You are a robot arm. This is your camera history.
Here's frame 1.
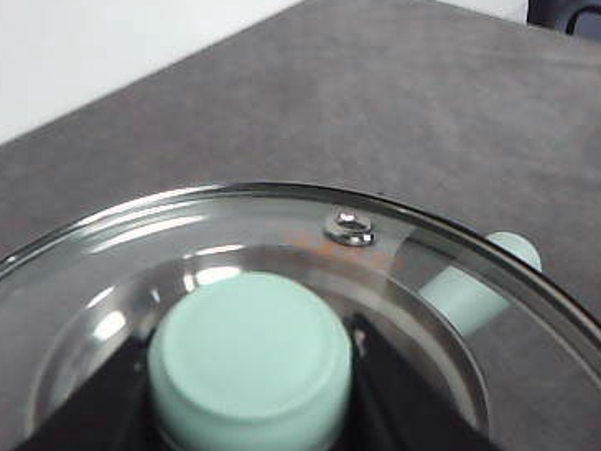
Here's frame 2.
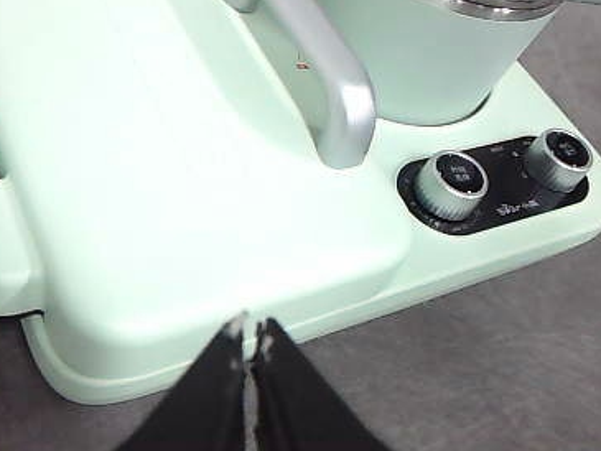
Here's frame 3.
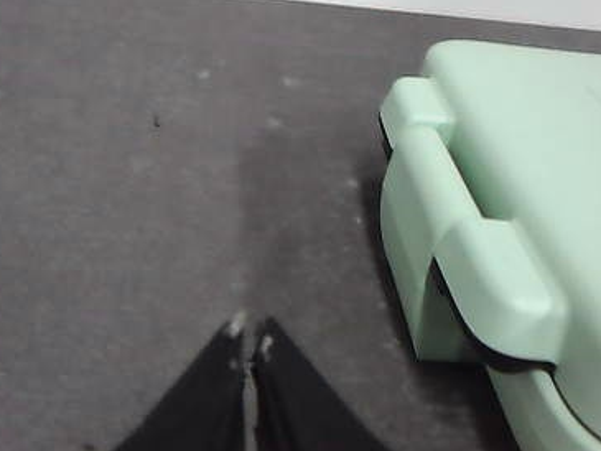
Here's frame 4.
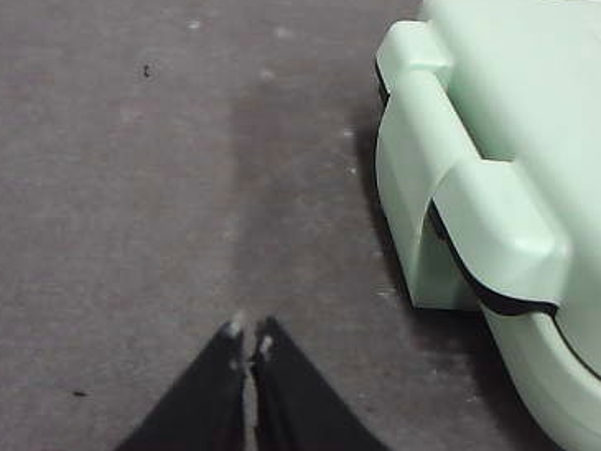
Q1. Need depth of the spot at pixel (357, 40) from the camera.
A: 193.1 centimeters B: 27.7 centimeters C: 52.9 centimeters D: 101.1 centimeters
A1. C

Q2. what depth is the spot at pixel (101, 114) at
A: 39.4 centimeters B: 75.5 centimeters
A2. A

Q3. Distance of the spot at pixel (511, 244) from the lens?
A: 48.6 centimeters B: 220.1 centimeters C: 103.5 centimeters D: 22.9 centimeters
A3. D

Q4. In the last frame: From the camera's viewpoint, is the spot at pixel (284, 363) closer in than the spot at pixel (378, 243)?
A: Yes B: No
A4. A

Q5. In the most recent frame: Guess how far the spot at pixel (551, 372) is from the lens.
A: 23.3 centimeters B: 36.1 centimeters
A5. A

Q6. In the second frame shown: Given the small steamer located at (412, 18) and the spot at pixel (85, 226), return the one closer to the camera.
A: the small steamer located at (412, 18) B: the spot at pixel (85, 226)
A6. B

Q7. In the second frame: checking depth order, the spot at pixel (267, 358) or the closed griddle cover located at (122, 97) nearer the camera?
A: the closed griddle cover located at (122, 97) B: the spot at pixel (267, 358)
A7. B

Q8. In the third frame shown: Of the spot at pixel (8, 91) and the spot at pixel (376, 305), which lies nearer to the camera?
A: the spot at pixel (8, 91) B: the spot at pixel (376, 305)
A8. B

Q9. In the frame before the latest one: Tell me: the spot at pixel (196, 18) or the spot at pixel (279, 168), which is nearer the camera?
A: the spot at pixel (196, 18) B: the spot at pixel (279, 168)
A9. B

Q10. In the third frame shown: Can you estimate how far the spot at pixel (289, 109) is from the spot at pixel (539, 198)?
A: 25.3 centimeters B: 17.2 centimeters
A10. A

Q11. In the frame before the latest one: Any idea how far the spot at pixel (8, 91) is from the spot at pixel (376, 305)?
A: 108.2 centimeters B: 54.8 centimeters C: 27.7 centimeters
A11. C

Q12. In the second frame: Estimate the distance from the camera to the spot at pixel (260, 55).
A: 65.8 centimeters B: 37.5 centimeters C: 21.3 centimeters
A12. B

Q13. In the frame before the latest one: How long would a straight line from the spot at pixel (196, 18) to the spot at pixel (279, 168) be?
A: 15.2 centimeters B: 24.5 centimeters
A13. B

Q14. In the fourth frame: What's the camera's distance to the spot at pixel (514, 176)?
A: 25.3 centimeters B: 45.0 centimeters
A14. A

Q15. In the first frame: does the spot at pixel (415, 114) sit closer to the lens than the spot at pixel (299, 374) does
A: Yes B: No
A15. B

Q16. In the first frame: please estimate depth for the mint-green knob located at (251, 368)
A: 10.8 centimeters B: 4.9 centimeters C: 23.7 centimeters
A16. A

